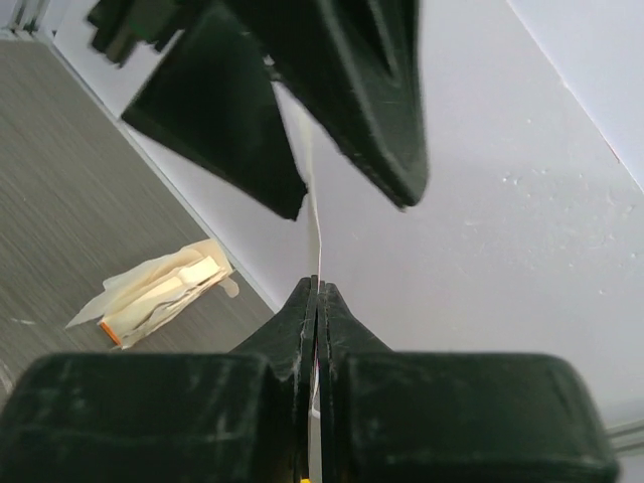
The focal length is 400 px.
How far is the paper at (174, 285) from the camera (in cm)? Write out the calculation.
Physical size ≈ 17.8 cm
Edge pixels: (99, 322), (227, 260)
Size in pixels = √((227 - 99)² + (322 - 260)²) = 142 px
Distance = focal length × physical size / size in pixels = 400 × 17.8 / 142 = 50.1 cm
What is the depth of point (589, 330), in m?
0.59
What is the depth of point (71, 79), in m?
0.70
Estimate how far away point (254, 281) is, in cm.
75.6
